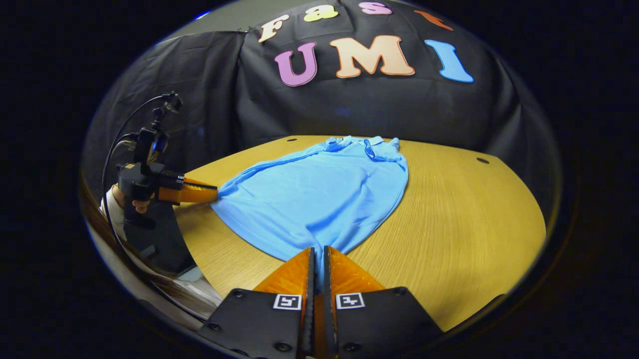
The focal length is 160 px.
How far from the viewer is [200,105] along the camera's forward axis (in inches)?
25.80

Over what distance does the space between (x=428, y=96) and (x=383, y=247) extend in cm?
69.6

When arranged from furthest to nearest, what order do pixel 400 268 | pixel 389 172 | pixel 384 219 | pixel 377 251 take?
1. pixel 389 172
2. pixel 384 219
3. pixel 377 251
4. pixel 400 268

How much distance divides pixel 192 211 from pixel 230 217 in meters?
0.107

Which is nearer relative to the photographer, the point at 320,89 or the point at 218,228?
the point at 218,228

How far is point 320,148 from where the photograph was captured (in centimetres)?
47.8

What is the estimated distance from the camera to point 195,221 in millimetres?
203

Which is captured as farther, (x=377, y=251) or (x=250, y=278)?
(x=377, y=251)

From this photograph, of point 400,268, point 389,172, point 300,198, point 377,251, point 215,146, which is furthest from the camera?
point 215,146

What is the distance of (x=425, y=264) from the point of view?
0.112 metres

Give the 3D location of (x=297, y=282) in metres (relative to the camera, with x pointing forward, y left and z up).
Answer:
(0.085, 0.014, -0.073)

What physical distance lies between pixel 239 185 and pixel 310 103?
2.133ft

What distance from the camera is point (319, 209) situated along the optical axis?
219 mm

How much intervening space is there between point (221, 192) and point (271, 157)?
0.250 metres

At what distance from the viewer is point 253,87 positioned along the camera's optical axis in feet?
2.658

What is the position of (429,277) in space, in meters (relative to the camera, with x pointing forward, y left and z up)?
(0.095, -0.101, -0.098)

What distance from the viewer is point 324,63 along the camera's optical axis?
0.570m

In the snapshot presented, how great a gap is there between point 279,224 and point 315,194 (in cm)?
8.8

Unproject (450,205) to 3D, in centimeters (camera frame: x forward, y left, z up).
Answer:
(18.2, -19.8, -3.7)

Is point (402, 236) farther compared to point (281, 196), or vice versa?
point (281, 196)

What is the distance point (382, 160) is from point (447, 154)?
27.8 cm

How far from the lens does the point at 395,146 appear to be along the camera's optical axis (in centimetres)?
44.3

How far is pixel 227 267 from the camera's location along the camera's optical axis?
13.0 centimetres
